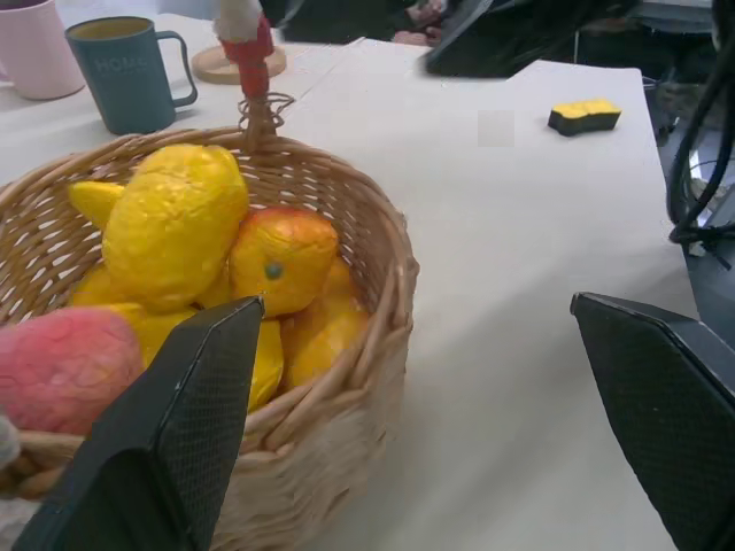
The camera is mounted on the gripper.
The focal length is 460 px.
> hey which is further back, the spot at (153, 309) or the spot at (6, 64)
The spot at (6, 64) is more distant.
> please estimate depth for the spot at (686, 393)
Roughly 6.6 centimeters.
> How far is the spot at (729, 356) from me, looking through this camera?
It's about 6.7 centimeters away.
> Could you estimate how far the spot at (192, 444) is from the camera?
It's 6.4 centimeters away.
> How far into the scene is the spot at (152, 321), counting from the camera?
Close to 21.1 centimeters.
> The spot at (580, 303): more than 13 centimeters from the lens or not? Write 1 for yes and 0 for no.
0
